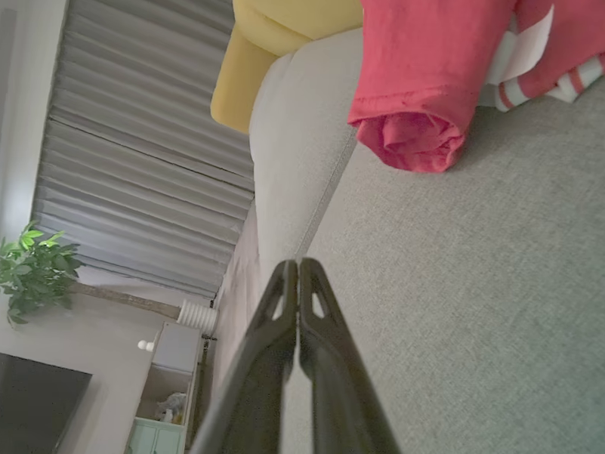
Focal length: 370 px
Q: i need the depth for the garment at x=446, y=37
A) 0.07 meters B) 0.18 meters C) 0.05 meters D) 0.12 meters
A: B
Q: Report the depth value at the surface at x=175, y=325.
A) 6.07 meters B) 3.13 meters
A: B
Q: The surface at x=251, y=104 — depth?
A) 2.72 meters B) 1.64 meters C) 4.51 meters D) 7.47 meters
A: A
Q: How far does the camera sit from the surface at x=381, y=11?
A) 0.22 meters B) 0.37 meters
A: A
Q: Distance from camera: which is greater, the surface at x=97, y=411 or the surface at x=209, y=311?
A) the surface at x=209, y=311 B) the surface at x=97, y=411
A: A
Q: I need the actual distance from the surface at x=381, y=11 to the garment at x=446, y=37, not the on-screen one.
A) 0.11 meters B) 0.03 meters C) 0.02 meters D) 0.06 meters
A: D
